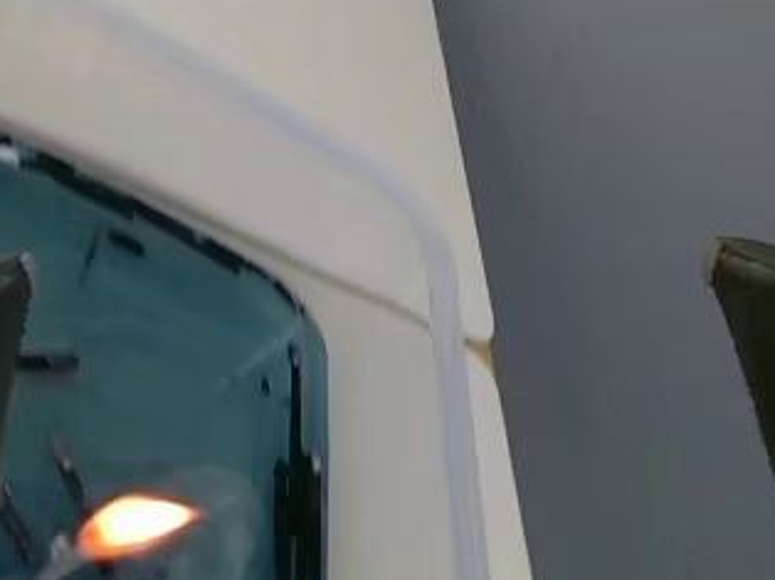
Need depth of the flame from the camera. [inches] around 9.7 inches
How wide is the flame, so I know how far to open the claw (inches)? around 0.6 inches
